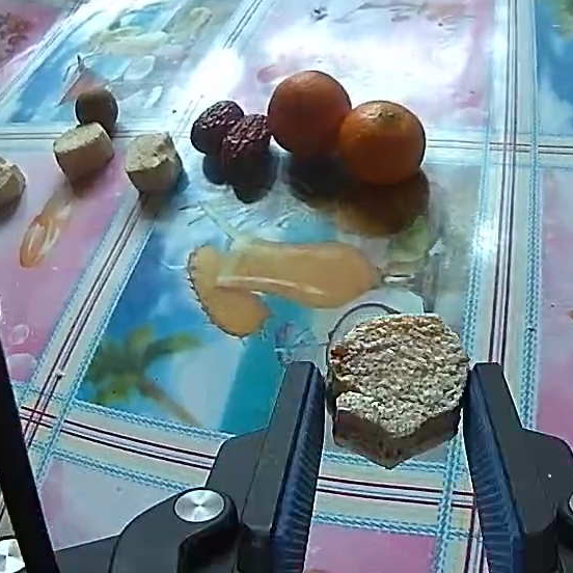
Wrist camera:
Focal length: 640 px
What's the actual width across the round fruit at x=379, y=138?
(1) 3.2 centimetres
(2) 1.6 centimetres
(1)
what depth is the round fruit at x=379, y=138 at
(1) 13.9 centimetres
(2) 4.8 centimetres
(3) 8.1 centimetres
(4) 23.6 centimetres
(4)
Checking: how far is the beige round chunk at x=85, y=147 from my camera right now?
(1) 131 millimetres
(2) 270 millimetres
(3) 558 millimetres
(2)
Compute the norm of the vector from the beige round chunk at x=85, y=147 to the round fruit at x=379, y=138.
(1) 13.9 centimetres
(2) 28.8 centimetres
(1)
